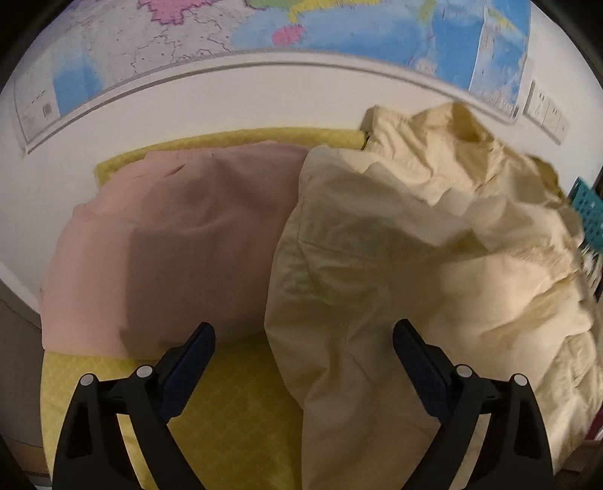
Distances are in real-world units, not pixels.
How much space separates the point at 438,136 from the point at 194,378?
37.4 cm

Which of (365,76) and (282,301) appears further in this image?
(365,76)

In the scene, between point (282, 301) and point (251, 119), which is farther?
point (251, 119)

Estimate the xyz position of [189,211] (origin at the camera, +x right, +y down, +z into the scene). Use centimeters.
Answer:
(-7.6, -2.9, 14.0)

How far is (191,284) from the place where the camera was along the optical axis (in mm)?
123

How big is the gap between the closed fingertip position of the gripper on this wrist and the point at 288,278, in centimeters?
2.5

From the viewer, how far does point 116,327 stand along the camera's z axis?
115 millimetres

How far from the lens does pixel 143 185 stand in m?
0.185

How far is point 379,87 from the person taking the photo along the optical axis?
240 mm

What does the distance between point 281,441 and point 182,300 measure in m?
0.101

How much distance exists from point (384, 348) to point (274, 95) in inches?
11.62

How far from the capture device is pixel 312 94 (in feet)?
0.810

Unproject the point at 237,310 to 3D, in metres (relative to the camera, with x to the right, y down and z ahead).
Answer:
(-0.037, 0.031, 0.126)

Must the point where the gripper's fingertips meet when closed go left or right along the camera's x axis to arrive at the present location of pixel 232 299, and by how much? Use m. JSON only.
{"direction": "left", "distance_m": 0.039}

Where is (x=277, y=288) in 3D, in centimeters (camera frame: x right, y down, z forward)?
(-1.4, 1.8, 12.3)

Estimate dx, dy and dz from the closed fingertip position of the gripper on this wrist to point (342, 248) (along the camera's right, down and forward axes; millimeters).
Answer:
(22, -38, -8)

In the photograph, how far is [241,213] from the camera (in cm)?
14.1

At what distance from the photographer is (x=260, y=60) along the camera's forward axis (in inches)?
7.97

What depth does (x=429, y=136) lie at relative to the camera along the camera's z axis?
258 mm

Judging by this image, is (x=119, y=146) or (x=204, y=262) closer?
(x=204, y=262)

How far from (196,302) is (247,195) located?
0.076 metres

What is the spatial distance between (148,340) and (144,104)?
28.9cm

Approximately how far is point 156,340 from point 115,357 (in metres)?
0.048

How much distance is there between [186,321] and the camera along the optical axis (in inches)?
4.64

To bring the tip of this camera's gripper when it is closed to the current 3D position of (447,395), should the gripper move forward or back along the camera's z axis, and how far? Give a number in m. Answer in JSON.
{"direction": "back", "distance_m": 0.076}
